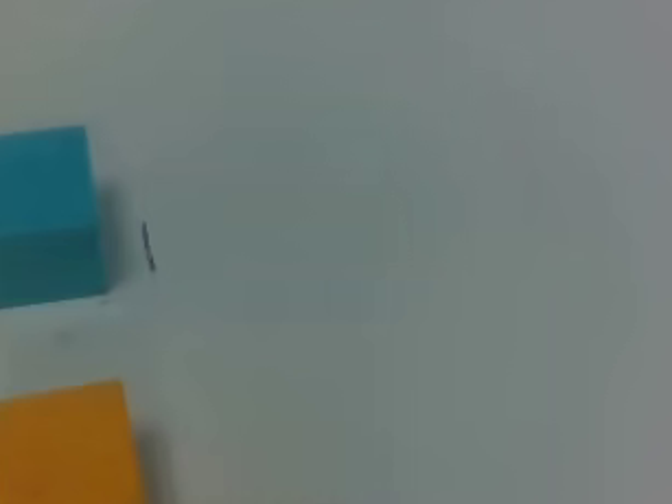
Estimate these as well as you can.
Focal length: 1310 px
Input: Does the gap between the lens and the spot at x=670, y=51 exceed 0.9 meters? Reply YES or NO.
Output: NO
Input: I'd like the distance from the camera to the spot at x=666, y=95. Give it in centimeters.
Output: 50.1 centimeters
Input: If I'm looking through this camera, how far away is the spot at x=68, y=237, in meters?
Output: 0.399 meters
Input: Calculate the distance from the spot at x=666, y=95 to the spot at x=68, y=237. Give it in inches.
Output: 9.2 inches
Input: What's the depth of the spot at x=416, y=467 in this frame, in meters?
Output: 0.400 meters
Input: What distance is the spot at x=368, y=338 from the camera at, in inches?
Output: 16.8 inches
